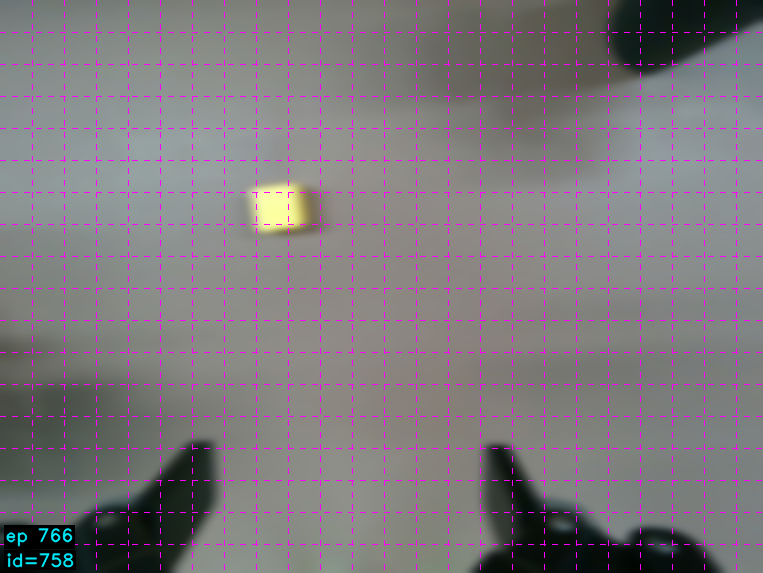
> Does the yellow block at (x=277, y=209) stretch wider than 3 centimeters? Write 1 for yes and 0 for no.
1
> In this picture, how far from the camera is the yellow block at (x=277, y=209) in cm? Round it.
roughly 53 centimeters
